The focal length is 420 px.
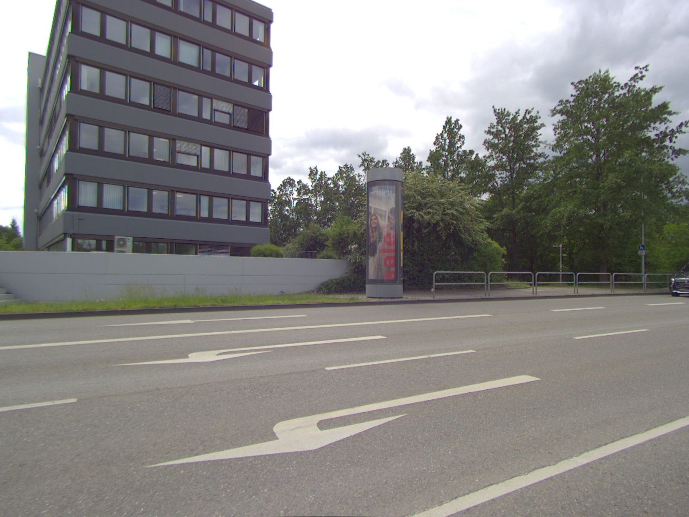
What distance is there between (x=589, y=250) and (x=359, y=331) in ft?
95.0

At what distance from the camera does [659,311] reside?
43.4 ft

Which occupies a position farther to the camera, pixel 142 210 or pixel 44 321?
pixel 142 210

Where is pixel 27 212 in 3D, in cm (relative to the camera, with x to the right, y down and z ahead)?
(-3403, -475, 4417)

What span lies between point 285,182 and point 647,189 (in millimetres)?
58279

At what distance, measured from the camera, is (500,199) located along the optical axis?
38.7 metres

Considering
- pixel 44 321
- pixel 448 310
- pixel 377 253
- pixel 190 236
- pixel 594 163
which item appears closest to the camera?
pixel 44 321

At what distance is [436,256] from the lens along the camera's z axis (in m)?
22.4

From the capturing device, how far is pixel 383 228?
52.9 feet

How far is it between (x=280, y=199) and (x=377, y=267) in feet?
210

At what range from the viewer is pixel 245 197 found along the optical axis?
3136 centimetres

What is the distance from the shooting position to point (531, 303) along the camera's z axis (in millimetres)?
14490

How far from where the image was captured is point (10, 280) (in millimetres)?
15229

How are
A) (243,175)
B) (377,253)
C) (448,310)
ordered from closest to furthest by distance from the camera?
(448,310), (377,253), (243,175)

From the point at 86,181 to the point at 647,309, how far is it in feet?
91.9

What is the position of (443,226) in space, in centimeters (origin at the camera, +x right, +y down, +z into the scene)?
(516, -160, 2254)

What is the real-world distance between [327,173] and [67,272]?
51.9 m

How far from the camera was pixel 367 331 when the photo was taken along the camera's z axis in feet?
27.4

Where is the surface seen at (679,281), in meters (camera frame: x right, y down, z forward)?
(17.70, 1.18, 23.14)

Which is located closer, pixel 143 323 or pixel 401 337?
pixel 401 337

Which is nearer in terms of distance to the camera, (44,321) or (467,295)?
(44,321)

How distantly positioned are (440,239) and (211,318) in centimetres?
1602

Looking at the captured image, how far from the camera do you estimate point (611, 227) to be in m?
31.2
